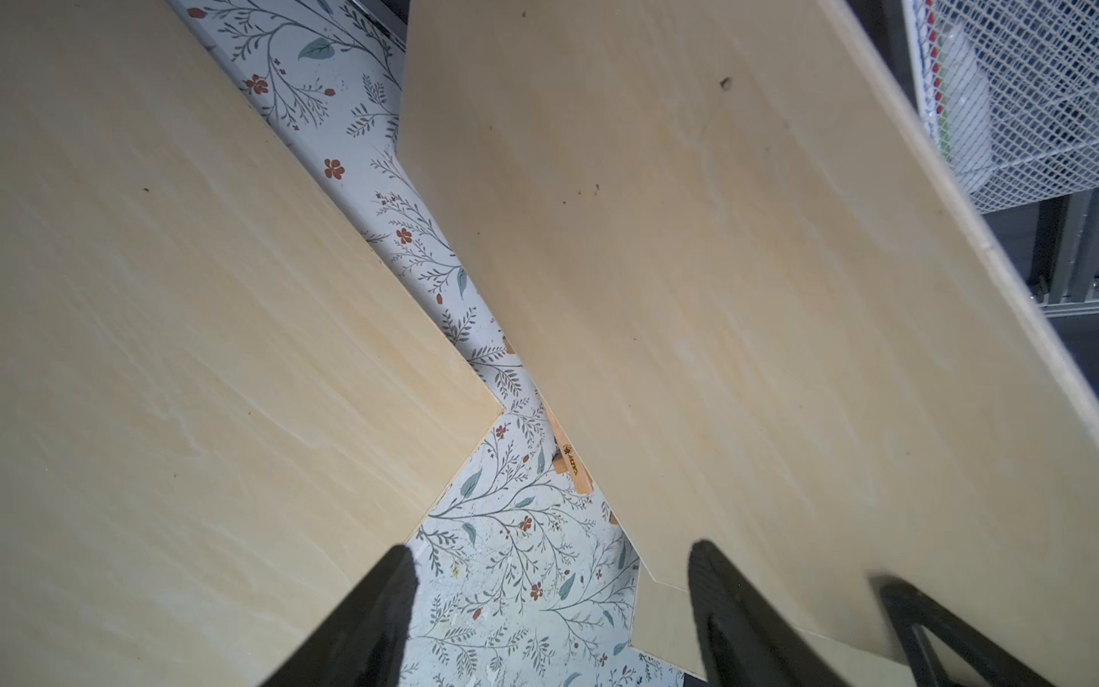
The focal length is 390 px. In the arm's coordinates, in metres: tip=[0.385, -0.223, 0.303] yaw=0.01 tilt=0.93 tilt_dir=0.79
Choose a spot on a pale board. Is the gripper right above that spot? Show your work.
Pale board: pixel (818, 394)
Spot straight below the gripper: (313, 457)
Error right in the image ≈ 0.113 m
Error up in the image ≈ 0.038 m
Image right, in the arm's axes = (cos(yaw), sin(yaw)) = (cos(0.01), sin(0.01)) = (1.000, 0.010)
Image up, in the arm's axes = (-sin(yaw), cos(yaw)) = (-0.010, 1.000)
Move = error right · image right + error up · image up = 0.113 · (1.000, 0.010) + 0.038 · (-0.010, 1.000) = (0.113, 0.039) m
New position = tip + move = (0.385, -0.223) + (0.113, 0.039) = (0.498, -0.184) m
Length of the move = √(0.113² + 0.039²) = 0.120 m
Lined up (within 0.02 m)? 0.120 ≥ 0.02, so no
